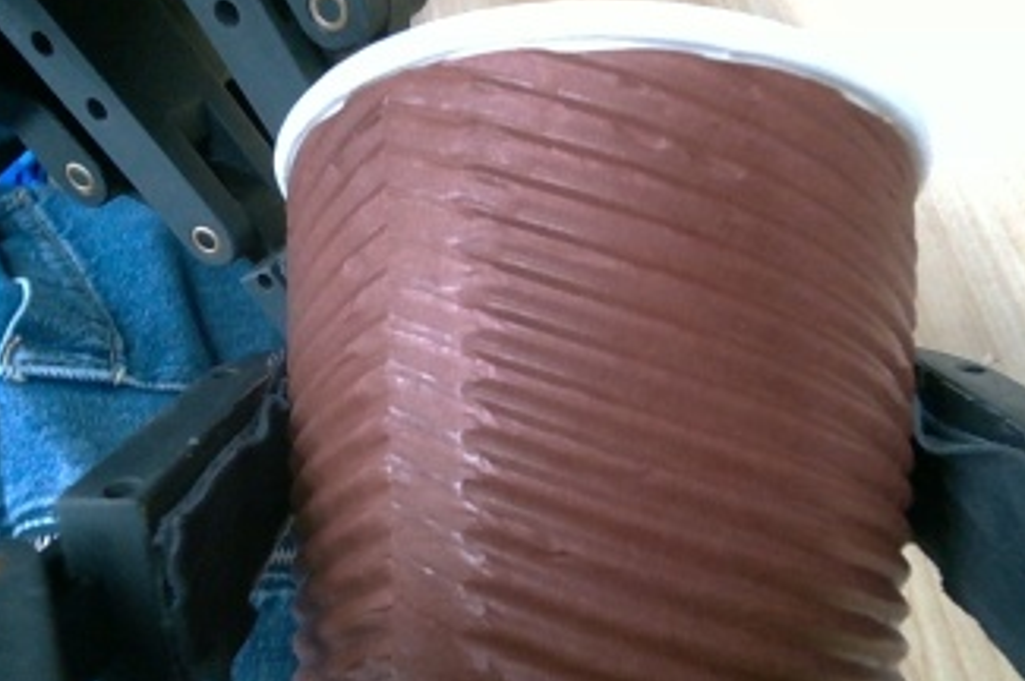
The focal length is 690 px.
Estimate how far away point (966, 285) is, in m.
0.154
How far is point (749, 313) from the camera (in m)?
0.060
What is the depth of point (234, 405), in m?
0.076
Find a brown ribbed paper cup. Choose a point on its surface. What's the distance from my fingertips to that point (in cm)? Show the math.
Where the fingertips would meet: at (579, 367), depth ≈ 11.2 cm
Brown ribbed paper cup: at (600, 360), depth ≈ 5.8 cm
Ahead = object depth − fingertip depth = 5.8 − 11.2 = -5.4 cm
Right of the fingertips ≈ -0.3 cm
Down from the fingertips ≈ -0.4 cm
Distance = √(ahead² + right² + down²) = √((-5.4)² + (-0.3)² + (-0.4)²) = 5.4 cm
